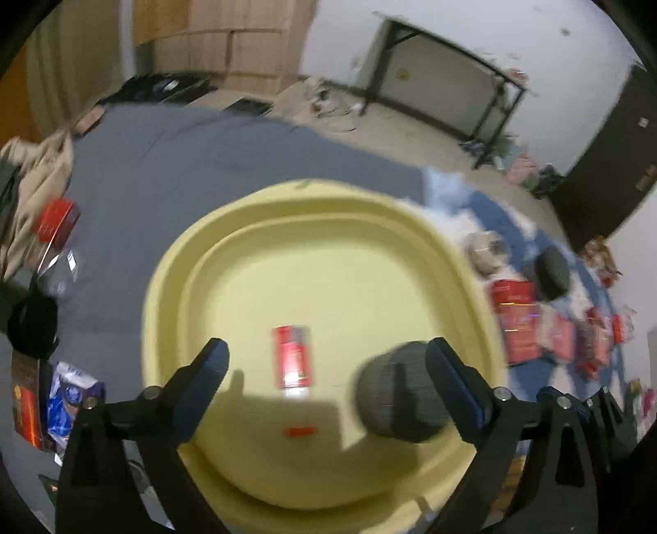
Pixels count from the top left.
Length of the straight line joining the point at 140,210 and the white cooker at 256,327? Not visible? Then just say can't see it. can't see it
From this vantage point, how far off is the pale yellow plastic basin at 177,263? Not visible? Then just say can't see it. 15.6 centimeters
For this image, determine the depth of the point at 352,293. 20.6 centimeters
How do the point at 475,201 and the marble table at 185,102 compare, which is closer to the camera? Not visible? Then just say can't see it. can't see it
